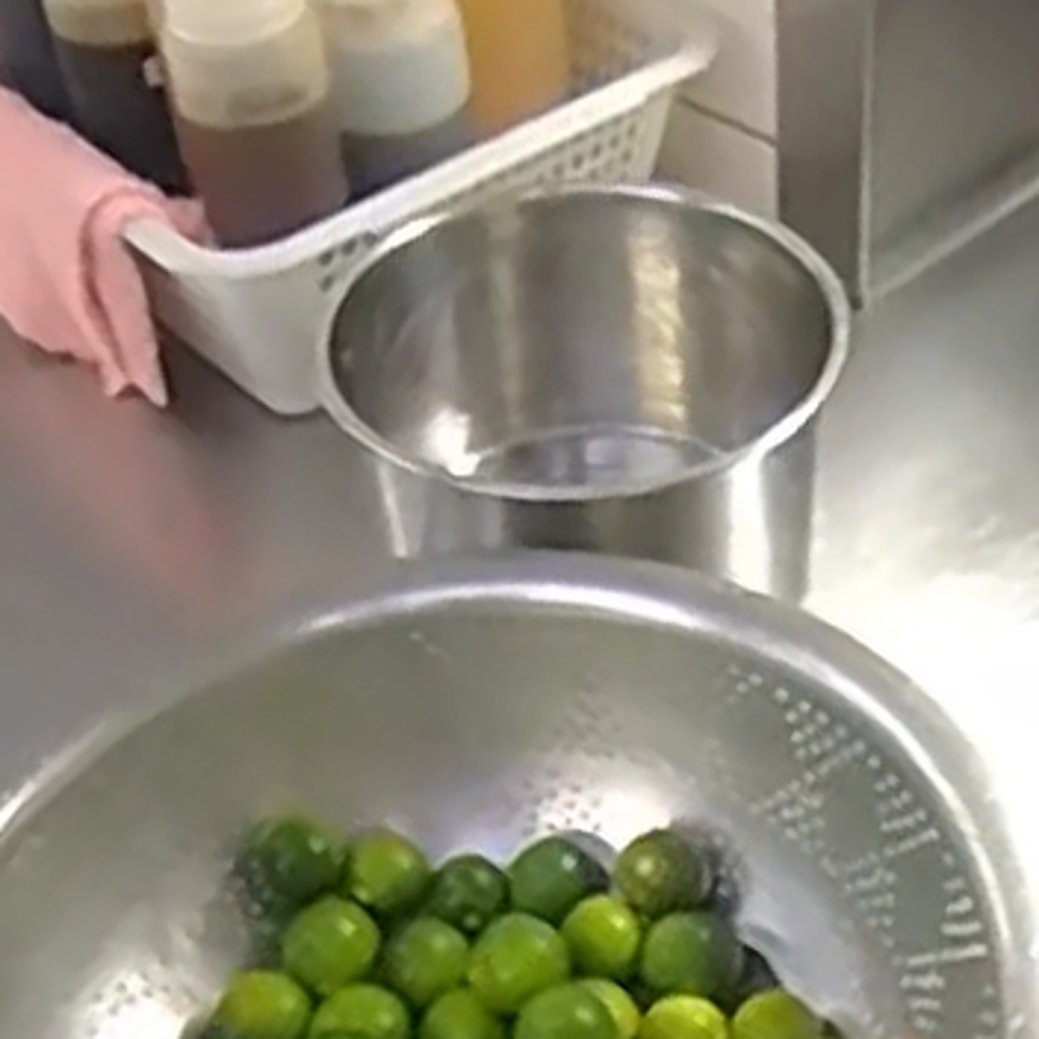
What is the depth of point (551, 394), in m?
0.589
